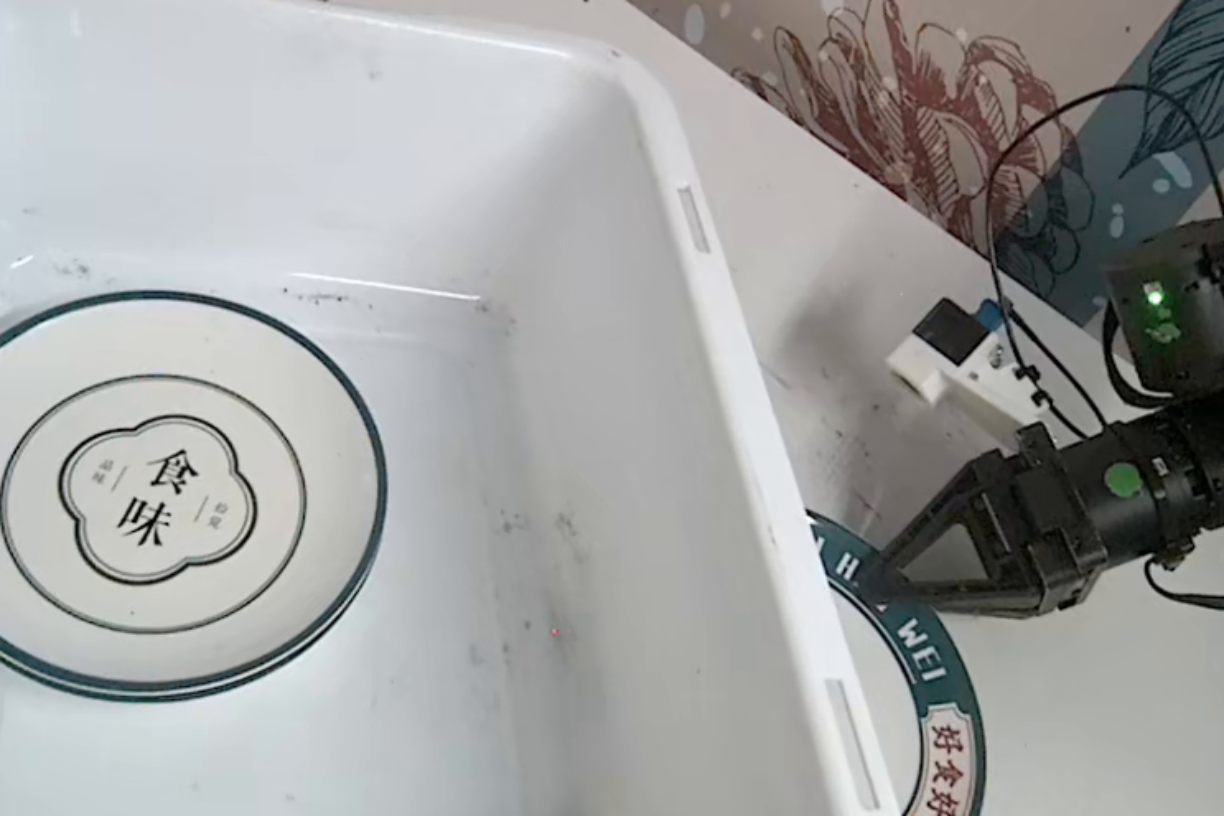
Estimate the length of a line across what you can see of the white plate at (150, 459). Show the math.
Real size ≈ 16.9 cm
Edge pixels: (146, 292), (146, 698)
Size in the image = 698 − 292 = 406 px
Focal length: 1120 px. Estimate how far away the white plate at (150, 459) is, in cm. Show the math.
Depth = focal length × real size / size in the image = 1120 × 16.9 / 406 = 46.6 cm
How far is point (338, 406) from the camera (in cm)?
49.8
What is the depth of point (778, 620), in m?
0.347
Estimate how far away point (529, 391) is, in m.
0.547
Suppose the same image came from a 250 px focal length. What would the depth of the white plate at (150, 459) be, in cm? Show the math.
Depth = focal length × real size / size in the image = 250 × 16.9 / 406 = 10.4 cm
